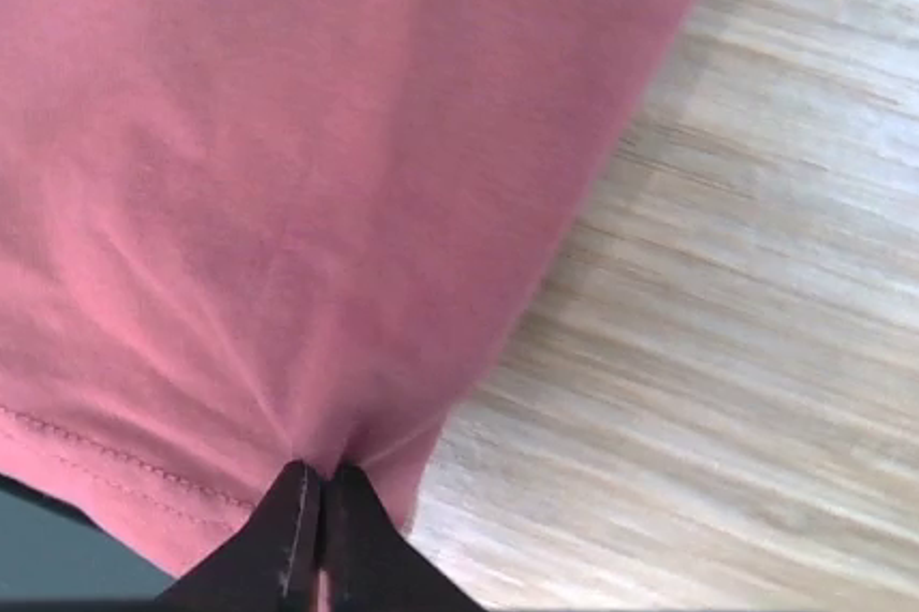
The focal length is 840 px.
If we only count the gripper's forward direction, how far is the red cloth at pixel (x=132, y=192) from the fingertips, in centimeters? Round it. Don't use digits.

three centimetres

Check whether the end effector's approach axis comes within 2 centimetres of the red cloth at pixel (x=132, y=192).

no

